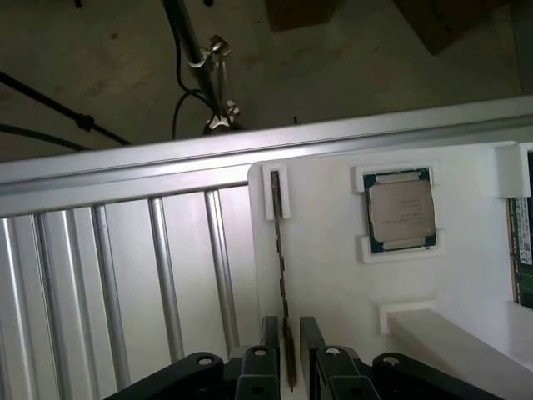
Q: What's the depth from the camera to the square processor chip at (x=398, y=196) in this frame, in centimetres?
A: 21.4 cm
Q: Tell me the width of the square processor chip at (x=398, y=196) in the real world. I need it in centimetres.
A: 4.3 cm
